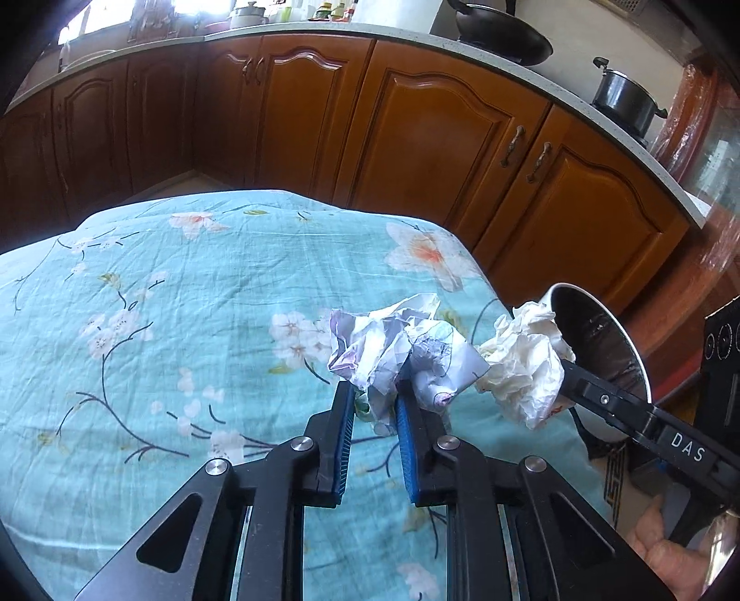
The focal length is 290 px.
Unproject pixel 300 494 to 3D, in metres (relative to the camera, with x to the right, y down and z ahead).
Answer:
(-0.019, 0.047, 0.063)

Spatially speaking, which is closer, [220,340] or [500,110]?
[220,340]

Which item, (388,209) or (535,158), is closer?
(535,158)

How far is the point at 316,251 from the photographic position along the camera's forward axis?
25.7 cm

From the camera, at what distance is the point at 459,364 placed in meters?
0.115

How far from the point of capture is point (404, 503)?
5.44 inches

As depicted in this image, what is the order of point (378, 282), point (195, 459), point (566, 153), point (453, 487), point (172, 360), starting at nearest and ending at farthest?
point (453, 487) < point (195, 459) < point (172, 360) < point (378, 282) < point (566, 153)

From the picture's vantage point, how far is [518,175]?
0.559 meters

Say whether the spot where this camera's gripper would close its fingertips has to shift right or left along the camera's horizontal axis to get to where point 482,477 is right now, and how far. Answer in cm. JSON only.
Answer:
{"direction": "right", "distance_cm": 2.8}

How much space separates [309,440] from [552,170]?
2.296 ft

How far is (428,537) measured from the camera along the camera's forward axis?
0.125m

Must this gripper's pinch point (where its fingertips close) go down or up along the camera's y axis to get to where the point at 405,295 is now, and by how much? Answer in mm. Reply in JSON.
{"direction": "up", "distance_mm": 50}

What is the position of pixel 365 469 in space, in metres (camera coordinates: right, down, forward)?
(-0.005, 0.088, 0.147)

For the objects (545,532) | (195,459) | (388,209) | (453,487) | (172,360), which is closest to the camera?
(545,532)

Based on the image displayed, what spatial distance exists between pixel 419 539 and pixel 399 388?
98 mm

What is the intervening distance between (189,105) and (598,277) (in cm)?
156.5

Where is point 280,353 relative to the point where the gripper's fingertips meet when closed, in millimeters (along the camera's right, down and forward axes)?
(-60, -9, 52)

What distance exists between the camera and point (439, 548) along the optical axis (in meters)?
0.121

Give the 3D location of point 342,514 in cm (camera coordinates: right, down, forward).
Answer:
(-1.7, 10.7, 12.8)

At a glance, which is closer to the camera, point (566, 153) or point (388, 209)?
point (566, 153)

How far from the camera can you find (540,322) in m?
0.149

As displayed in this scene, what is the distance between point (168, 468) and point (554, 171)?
0.767 metres

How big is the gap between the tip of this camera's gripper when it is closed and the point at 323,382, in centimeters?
5.7

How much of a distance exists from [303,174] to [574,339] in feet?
2.949

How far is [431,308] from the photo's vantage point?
0.465 feet

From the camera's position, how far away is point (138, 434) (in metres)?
0.118
